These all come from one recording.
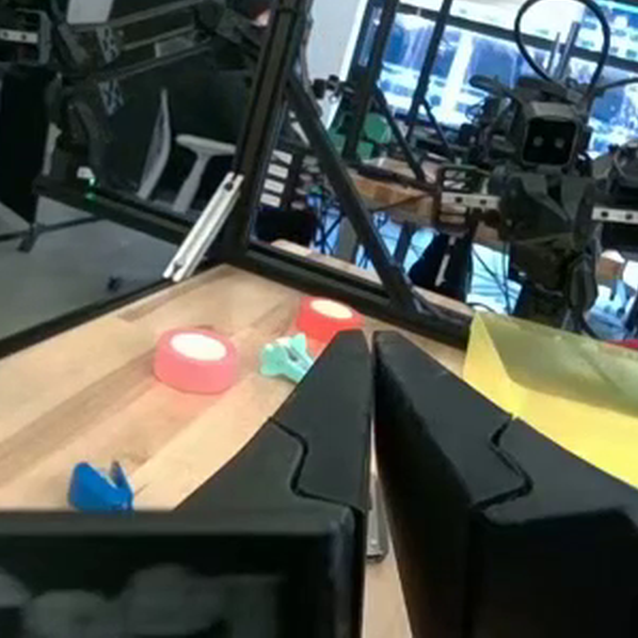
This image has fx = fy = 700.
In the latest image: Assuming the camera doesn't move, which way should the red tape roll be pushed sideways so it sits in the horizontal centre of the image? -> Right
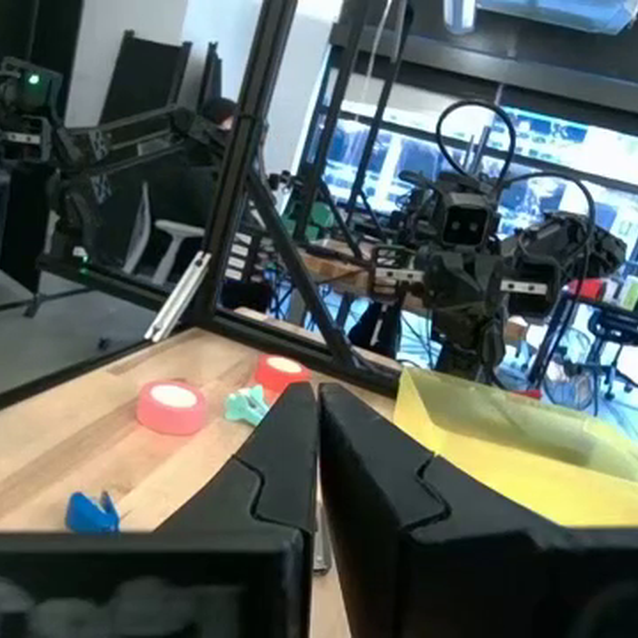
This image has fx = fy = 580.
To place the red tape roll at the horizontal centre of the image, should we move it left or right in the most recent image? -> Right
